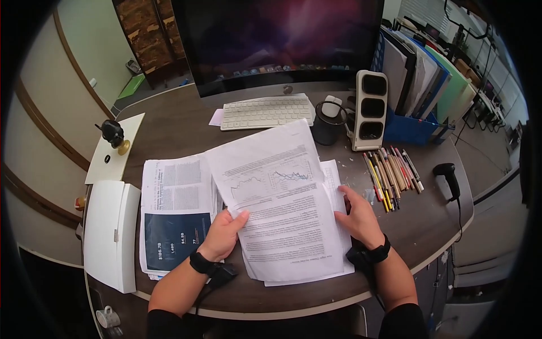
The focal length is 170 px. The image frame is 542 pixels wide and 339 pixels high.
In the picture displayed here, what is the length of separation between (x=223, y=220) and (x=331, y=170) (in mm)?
292

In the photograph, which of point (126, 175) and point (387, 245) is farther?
point (126, 175)

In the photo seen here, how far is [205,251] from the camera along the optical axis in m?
0.285

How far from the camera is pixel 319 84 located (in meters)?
0.576

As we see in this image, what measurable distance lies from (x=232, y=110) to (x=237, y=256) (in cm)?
42.8

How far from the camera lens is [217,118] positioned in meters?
0.533

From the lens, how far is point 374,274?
277 mm

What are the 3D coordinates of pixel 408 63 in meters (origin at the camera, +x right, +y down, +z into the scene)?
(0.326, -0.237, 0.250)

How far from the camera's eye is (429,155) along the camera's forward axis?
45.1 cm

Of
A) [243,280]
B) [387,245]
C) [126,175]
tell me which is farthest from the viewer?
[126,175]

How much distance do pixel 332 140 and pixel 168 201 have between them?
0.485m

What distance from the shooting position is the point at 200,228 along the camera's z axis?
35.8 centimetres

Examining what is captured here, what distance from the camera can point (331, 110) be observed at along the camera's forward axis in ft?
1.708

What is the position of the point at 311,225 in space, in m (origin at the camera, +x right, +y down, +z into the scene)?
(0.078, 0.108, 0.290)

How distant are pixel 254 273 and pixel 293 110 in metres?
0.460

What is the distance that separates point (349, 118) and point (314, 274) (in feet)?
1.482

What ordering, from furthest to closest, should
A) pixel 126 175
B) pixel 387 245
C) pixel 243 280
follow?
pixel 126 175
pixel 243 280
pixel 387 245

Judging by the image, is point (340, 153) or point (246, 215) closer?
point (246, 215)

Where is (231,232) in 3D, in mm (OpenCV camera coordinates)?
(-72, 130, 313)

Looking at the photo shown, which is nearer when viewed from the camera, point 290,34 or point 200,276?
point 200,276

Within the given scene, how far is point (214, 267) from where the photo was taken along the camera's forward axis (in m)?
0.289

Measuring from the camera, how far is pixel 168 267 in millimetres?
313

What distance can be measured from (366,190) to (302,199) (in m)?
0.222
